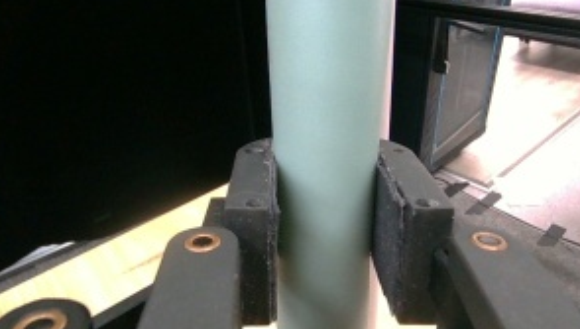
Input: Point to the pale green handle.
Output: <329, 125>
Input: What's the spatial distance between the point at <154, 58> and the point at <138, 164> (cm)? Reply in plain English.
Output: Straight-line distance, the point at <154, 58> to the point at <138, 164>: 31.7 centimeters.
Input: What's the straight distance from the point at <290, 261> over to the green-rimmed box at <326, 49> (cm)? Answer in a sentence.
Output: I can't answer that: there isn't a green-rimmed box in the photo.
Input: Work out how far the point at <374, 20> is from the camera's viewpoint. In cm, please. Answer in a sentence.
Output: Relative to the camera, the point at <374, 20> sits at a depth of 8.1 centimeters.
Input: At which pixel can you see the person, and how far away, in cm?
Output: No person in view, so I can't say.
